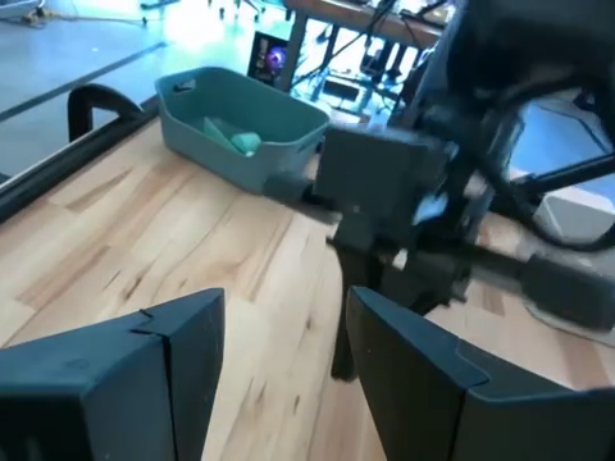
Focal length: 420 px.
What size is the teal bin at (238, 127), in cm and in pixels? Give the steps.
Physical span ≈ 21.0 cm
Opposite edges: (158, 94), (308, 160)
Span in the image = √((308 − 158)² + (160 − 94)²) = 164 px
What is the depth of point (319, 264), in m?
0.43
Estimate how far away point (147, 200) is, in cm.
45.8
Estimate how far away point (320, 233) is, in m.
0.47
